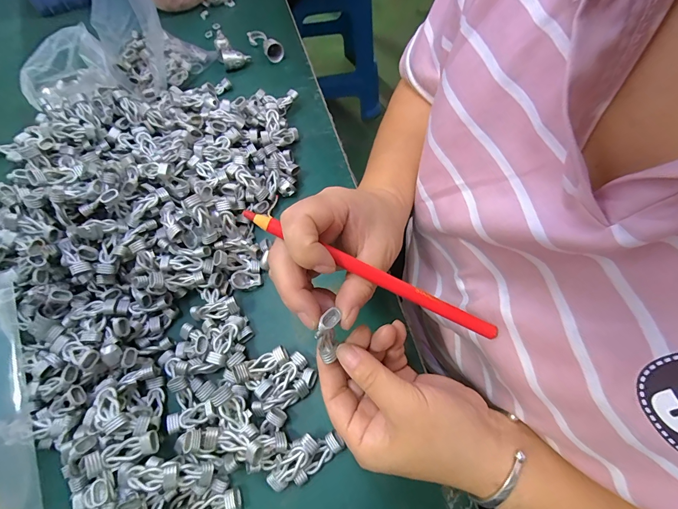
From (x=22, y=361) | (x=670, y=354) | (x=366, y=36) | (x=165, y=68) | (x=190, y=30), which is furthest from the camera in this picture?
(x=366, y=36)

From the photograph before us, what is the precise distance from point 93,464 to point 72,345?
3.86 inches

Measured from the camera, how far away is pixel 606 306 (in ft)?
0.547

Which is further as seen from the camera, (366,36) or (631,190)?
(366,36)

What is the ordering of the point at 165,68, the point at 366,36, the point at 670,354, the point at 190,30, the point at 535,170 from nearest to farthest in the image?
1. the point at 670,354
2. the point at 535,170
3. the point at 165,68
4. the point at 190,30
5. the point at 366,36

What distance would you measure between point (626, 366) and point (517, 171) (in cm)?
11.6

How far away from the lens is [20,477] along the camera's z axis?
26.8 centimetres

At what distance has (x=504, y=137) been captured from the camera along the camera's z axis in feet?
0.681

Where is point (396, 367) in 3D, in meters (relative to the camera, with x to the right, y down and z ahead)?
(0.042, 0.081, 0.246)

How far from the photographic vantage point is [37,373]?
11.19 inches

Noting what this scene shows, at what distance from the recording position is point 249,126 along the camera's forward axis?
399mm

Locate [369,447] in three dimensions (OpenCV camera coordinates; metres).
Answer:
(0.018, 0.116, 0.204)

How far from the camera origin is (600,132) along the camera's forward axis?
160 mm

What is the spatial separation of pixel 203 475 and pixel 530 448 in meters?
0.220

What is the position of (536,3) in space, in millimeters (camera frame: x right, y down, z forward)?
(99, -126, 171)

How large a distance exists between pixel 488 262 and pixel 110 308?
30.9cm

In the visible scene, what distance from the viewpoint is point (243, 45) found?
496 millimetres

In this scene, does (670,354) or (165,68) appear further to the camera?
(165,68)

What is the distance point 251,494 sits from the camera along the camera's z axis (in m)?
0.259

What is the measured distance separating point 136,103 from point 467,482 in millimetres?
452

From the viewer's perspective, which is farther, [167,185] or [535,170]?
[167,185]

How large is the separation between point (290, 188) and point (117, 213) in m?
0.166

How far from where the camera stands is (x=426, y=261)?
31.0 centimetres
